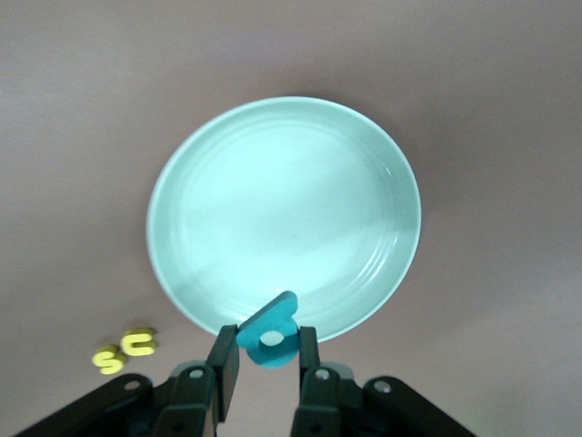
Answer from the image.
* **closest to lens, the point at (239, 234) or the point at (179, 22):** The point at (179, 22)
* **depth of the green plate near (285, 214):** 0.273 m
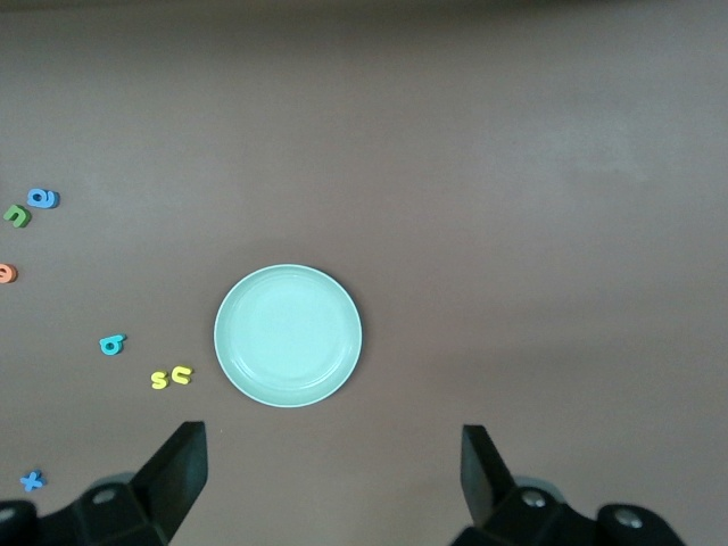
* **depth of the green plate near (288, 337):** 0.617 m
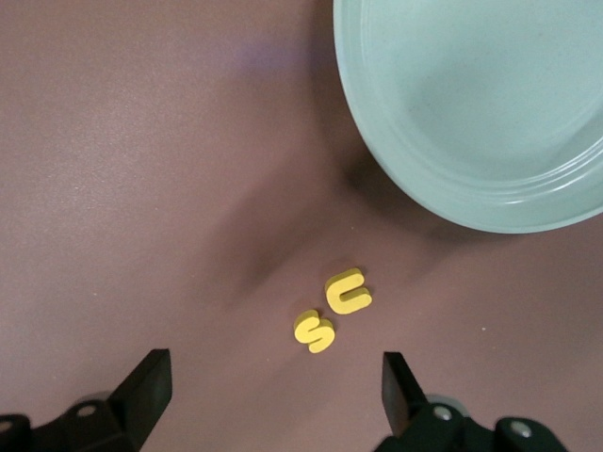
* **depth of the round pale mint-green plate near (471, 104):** 0.184 m
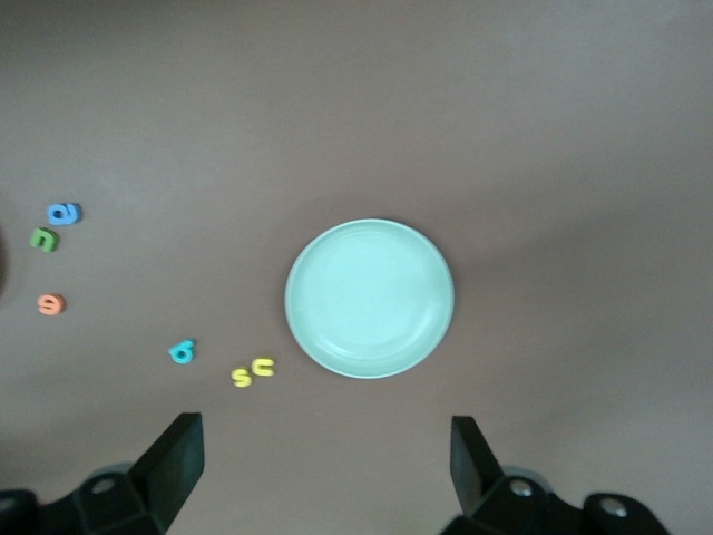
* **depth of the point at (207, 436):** 0.579 m
